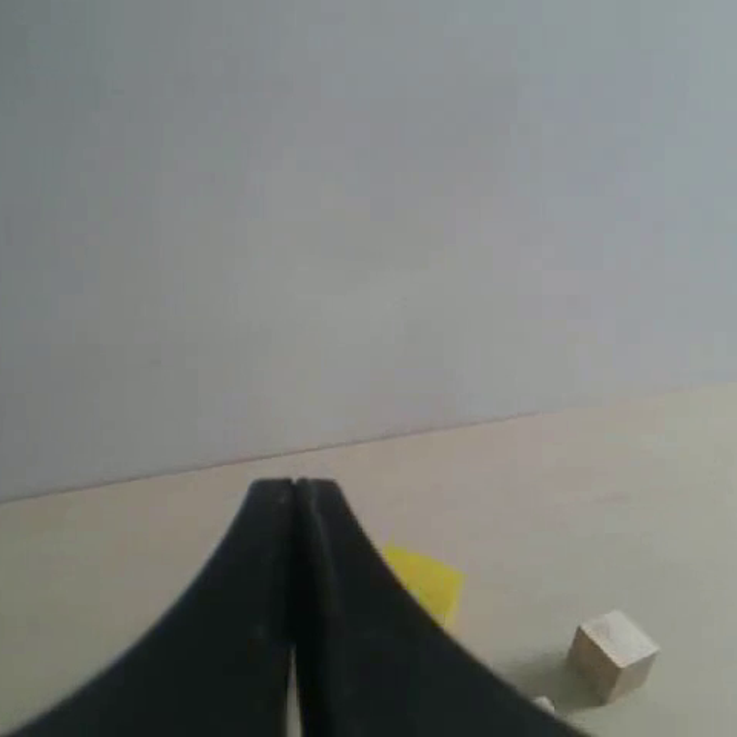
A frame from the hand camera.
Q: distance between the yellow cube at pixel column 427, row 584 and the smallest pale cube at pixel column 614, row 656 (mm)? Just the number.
134
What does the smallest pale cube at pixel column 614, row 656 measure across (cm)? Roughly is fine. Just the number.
6
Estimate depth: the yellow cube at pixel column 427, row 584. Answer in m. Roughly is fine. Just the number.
0.54
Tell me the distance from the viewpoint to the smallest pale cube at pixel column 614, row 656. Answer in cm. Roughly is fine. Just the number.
52
